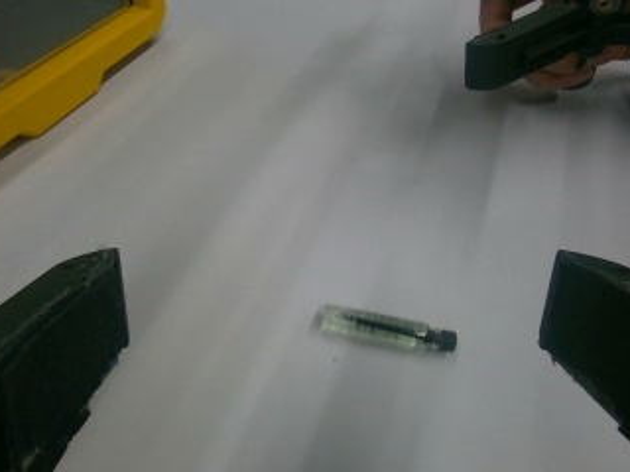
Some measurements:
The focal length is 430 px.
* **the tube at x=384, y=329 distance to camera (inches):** 6.7
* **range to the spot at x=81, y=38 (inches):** 9.3
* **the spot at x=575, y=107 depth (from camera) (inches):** 11.5
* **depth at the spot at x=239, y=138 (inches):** 9.3
